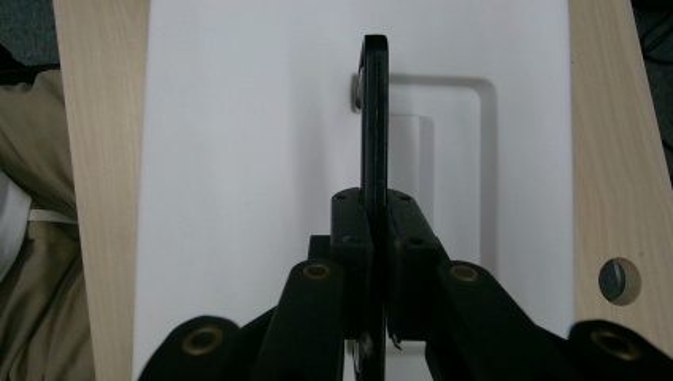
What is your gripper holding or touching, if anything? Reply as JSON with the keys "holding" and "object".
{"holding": true, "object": "thin flat black object"}
Tell me by how much the point at [603, 251] is farther from the camera than the point at [167, 64]. Use millimeters. Answer in JSON.
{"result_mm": 210}
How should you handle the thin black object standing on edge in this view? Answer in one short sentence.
Keep a steady, gentle grip on its flat sides so it doesn't slip or get crushed.
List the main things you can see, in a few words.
Black gripper, thin black object, white panel, wooden table, person's trousers
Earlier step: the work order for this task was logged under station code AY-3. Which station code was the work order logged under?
Station code AY-3
